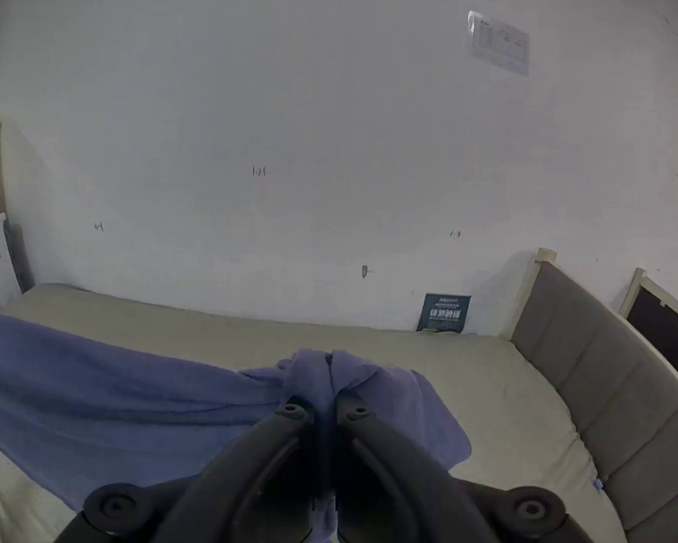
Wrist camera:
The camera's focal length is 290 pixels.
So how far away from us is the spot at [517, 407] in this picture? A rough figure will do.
~60 centimeters
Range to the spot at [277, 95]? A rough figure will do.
~67 centimeters
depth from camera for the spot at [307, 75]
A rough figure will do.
~64 centimeters
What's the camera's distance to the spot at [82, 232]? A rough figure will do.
~80 centimeters
